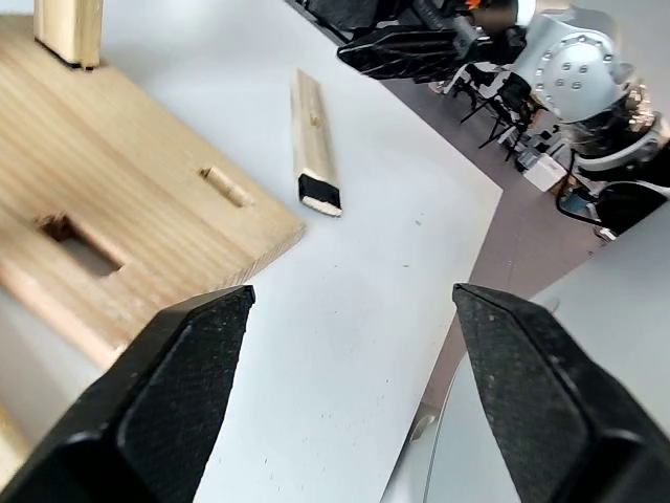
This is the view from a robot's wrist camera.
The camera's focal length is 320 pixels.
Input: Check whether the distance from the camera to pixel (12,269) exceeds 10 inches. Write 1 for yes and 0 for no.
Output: 0
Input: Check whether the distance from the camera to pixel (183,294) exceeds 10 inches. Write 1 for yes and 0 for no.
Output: 0
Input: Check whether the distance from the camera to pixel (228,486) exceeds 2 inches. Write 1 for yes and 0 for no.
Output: 1
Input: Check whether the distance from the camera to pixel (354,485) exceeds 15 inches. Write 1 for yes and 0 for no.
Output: 0
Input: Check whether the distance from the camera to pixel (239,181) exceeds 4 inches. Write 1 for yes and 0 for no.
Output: 1
